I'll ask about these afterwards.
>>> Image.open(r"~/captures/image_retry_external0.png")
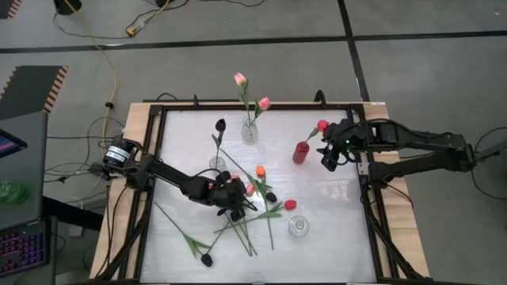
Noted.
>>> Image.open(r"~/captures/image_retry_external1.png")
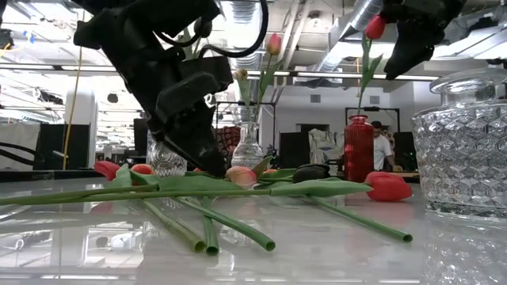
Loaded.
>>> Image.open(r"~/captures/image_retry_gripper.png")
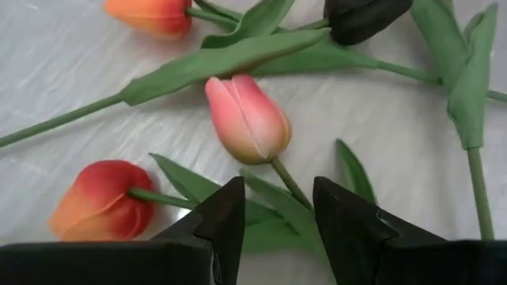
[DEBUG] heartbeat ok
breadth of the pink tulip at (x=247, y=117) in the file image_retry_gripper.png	2.9 cm
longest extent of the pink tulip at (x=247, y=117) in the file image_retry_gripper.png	4.8 cm
